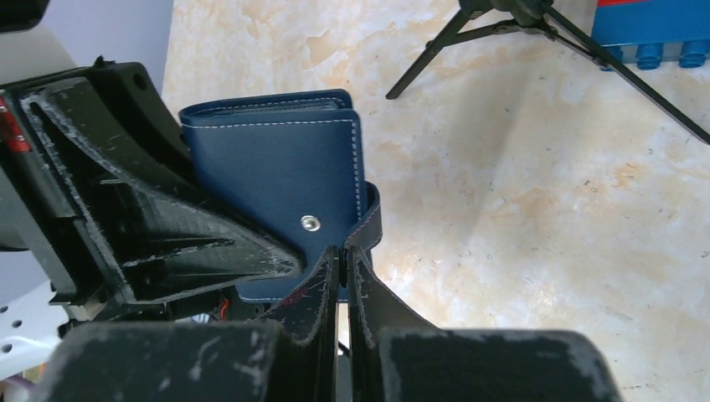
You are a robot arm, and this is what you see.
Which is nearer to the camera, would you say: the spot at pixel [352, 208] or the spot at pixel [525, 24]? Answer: spot at pixel [352, 208]
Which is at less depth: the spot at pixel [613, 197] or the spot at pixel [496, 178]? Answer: spot at pixel [613, 197]
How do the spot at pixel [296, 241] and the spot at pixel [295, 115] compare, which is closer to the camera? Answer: spot at pixel [295, 115]
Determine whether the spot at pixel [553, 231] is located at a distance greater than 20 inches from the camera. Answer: No.
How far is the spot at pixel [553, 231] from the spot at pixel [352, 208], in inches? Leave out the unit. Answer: 5.3
